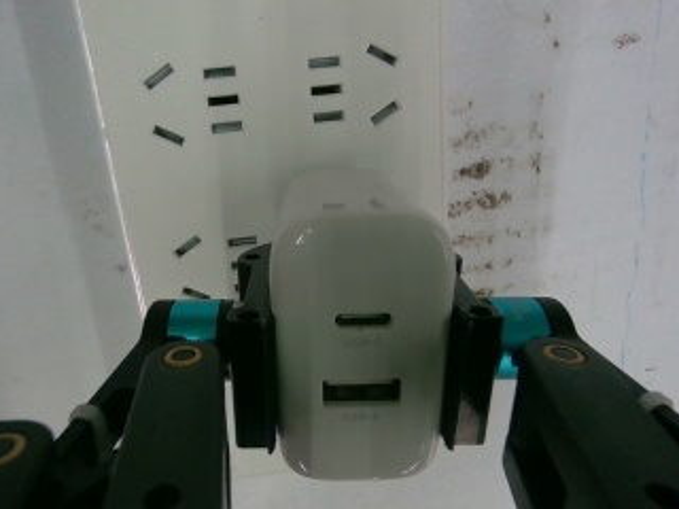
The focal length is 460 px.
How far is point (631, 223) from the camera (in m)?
0.160
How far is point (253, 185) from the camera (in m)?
0.117
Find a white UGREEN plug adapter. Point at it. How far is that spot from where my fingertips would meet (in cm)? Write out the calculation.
Where the fingertips would meet: pixel (332, 289), depth: about 11.2 cm
White UGREEN plug adapter: pixel (361, 266), depth: about 7.5 cm
Forward = object depth - fingertip depth = 7.5 - 11.2 = -3.7 cm
Right of the fingertips: about 0.2 cm
Down from the fingertips: about -0.6 cm
Total distance = sqrt(forward^2 + right^2 + down^2) = sqrt((-3.7)^2 + 0.2^2 + (-0.6)^2) = 3.8 cm
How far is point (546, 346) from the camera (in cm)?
7.3
